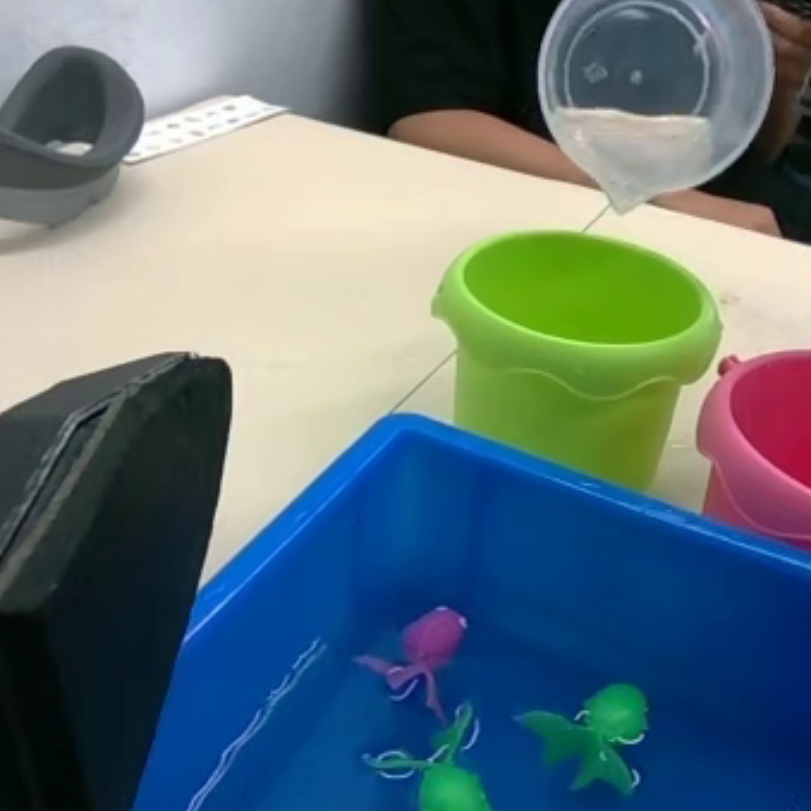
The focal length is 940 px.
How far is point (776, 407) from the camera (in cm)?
35.8
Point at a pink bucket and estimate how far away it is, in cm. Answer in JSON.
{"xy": [783, 501], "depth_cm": 28.2}
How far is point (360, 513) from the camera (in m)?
0.286
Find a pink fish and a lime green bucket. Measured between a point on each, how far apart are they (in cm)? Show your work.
Pink fish: at (431, 639), depth ≈ 30.2 cm
Lime green bucket: at (575, 395), depth ≈ 34.8 cm
Difference across the image ≈ 9.1 cm
Depth difference = 34.8 − 30.2 = 4.6 cm
Straight-line distance = √(difference across the image² + depth difference²) = √(9.1² + 4.6²) = 10.2 cm
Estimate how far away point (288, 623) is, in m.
0.261
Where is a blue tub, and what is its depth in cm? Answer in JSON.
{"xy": [283, 730], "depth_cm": 26.9}
